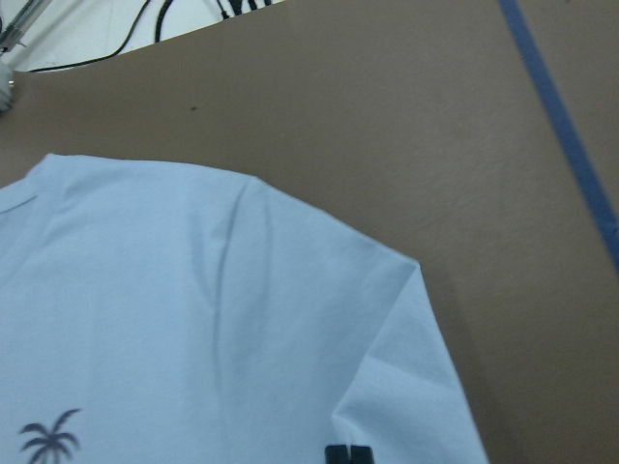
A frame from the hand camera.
the spot at (543, 267) range from camera: 206 mm
the spot at (49, 260) → the spot at (65, 351) length: 66 mm
camera-nearest of the spot at (132, 439) and the spot at (49, 260): the spot at (132, 439)
viewer distance to the spot at (25, 212): 320 mm
camera-to-spot at (65, 351) distance: 266 mm
the spot at (543, 267) ↔ the spot at (132, 439) distance: 221 mm
camera range to the spot at (412, 308): 207 mm
